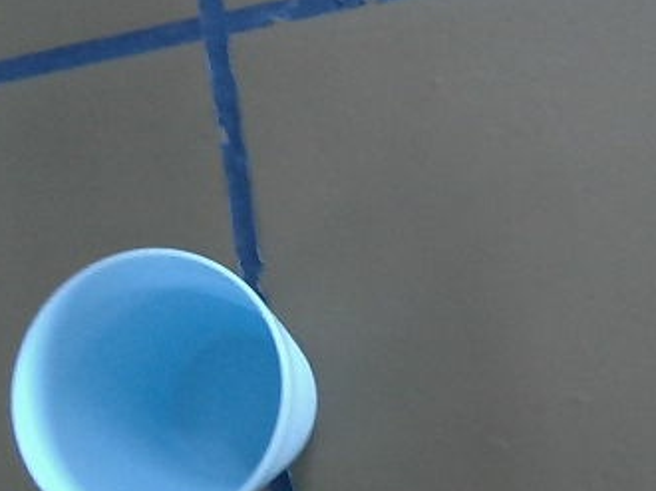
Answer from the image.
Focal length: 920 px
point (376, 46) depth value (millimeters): 350
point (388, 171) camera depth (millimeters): 339
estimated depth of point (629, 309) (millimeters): 312
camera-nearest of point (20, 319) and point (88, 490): point (88, 490)
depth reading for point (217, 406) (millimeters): 330
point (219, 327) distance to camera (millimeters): 324
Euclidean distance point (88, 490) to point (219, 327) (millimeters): 76
